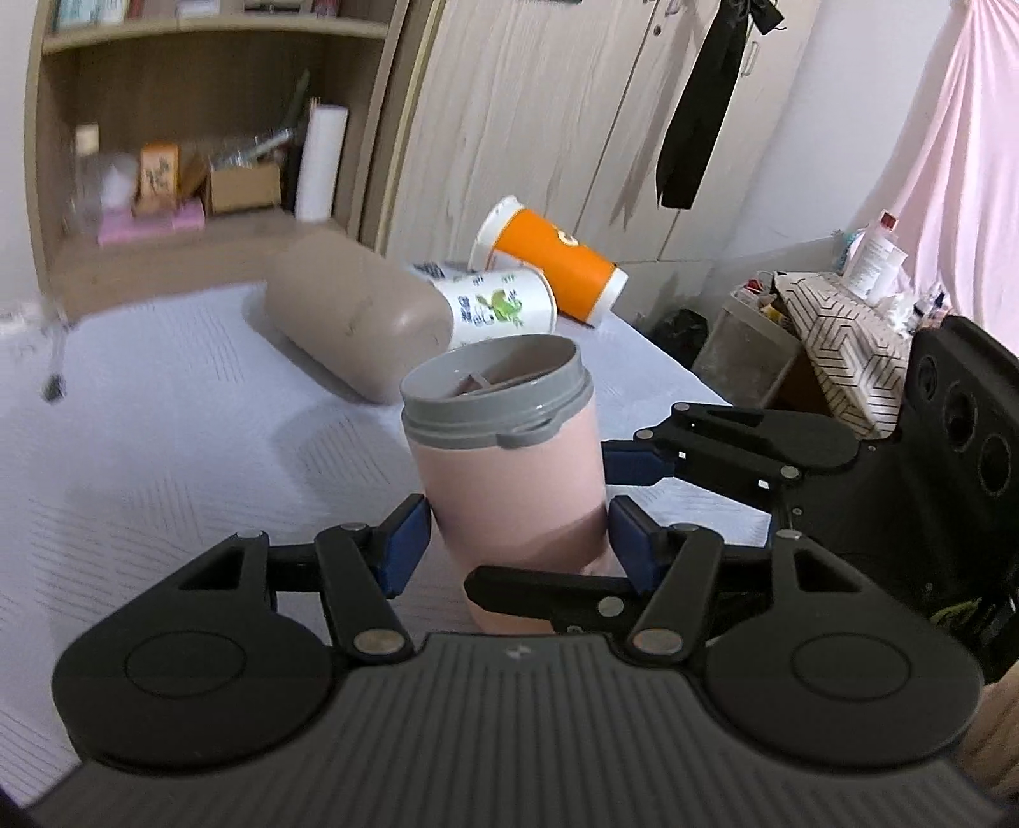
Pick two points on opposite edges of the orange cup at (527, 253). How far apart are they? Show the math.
Real span ≈ 13.8 cm
Edge pixels: (481, 224), (612, 307)
Span in pixels = √((612 − 481)² + (307 − 224)²) = 155 px
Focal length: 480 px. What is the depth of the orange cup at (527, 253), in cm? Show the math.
Depth = focal length × real span / span in pixels = 480 × 13.8 / 155 = 42.7 cm
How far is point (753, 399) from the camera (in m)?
1.04
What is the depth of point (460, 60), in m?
0.50
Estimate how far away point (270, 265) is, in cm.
56.8
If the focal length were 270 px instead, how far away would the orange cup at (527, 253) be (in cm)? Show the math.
Depth = focal length × real span / span in pixels = 270 × 13.8 / 155 = 24.0 cm
